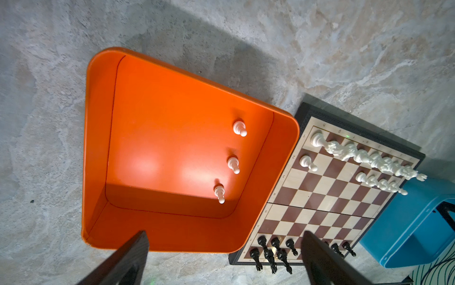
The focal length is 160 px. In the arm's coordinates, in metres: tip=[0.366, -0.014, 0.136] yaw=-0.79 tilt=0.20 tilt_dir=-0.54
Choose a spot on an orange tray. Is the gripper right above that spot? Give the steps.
Orange tray: at (161, 140)
Going straight down, the gripper lands at: (204, 147)
Offset right in the picture ≈ -0.050 m
Offset up in the picture ≈ 0.013 m
Picture right, in the arm's axes = (cos(yaw), sin(yaw)) = (cos(-0.79), sin(-0.79)) = (0.704, -0.710)
Picture up, in the arm's axes = (-sin(yaw), cos(yaw)) = (0.710, 0.704)
Move = offset right × picture right + offset up × picture up = -0.050 × (0.704, -0.710) + 0.013 × (0.710, 0.704) = (-0.026, 0.045) m
Goal = tip + move = (0.366, -0.014) + (-0.026, 0.045) = (0.340, 0.031) m
Distance to move = √((-0.026)² + 0.045²) = 0.052 m
Lined up (within 0.02 m)? 0.052 ≥ 0.02, so no
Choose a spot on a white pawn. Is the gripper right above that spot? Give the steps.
White pawn: at (305, 162)
Going straight down, the gripper lands at: (204, 147)
Offset right in the picture ≈ 0.138 m
Offset up in the picture ≈ -0.026 m
Picture right, in the arm's axes = (cos(yaw), sin(yaw)) = (cos(-0.79), sin(-0.79)) = (0.704, -0.710)
Picture up, in the arm's axes = (-sin(yaw), cos(yaw)) = (0.710, 0.704)
Move = offset right × picture right + offset up × picture up = 0.138 × (0.704, -0.710) + (-0.026) × (0.710, 0.704) = (0.079, -0.116) m
Goal = tip + move = (0.366, -0.014) + (0.079, -0.116) = (0.445, -0.130) m
Distance to move = √(0.079² + (-0.116)²) = 0.140 m
Lined up (within 0.02 m)? 0.140 ≥ 0.02, so no
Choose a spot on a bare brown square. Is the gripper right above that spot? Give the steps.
Bare brown square: at (311, 178)
Going straight down, the gripper lands at: (204, 147)
Offset right in the picture ≈ 0.164 m
Offset up in the picture ≈ -0.060 m
Picture right, in the arm's axes = (cos(yaw), sin(yaw)) = (cos(-0.79), sin(-0.79)) = (0.704, -0.710)
Picture up, in the arm's axes = (-sin(yaw), cos(yaw)) = (0.710, 0.704)
Move = offset right × picture right + offset up × picture up = 0.164 × (0.704, -0.710) + (-0.060) × (0.710, 0.704) = (0.073, -0.159) m
Goal = tip + move = (0.366, -0.014) + (0.073, -0.159) = (0.439, -0.173) m
Distance to move = √(0.073² + (-0.159)²) = 0.175 m
Lined up (within 0.02 m)? 0.175 ≥ 0.02, so no
